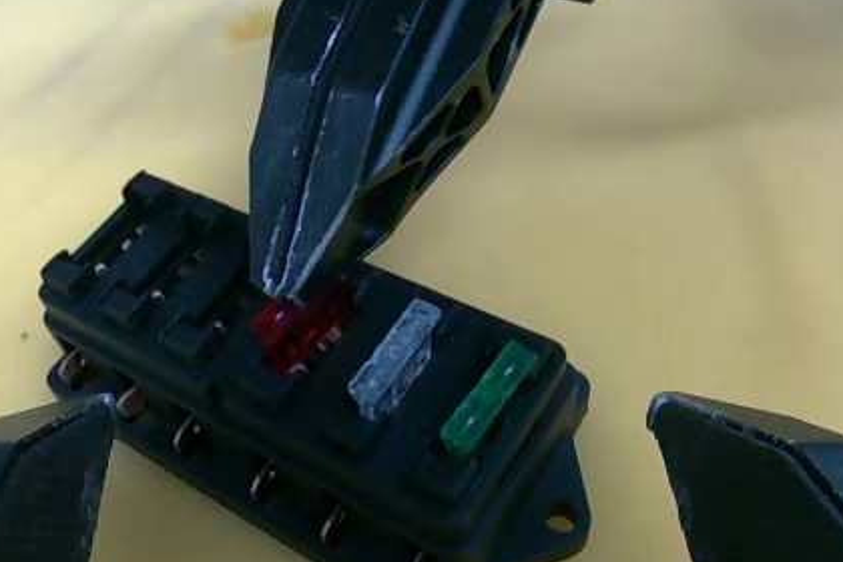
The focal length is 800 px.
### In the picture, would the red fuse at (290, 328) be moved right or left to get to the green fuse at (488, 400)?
Right

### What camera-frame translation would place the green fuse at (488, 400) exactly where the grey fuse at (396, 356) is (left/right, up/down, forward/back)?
Left by 13mm, up by 6mm and forward by 3mm

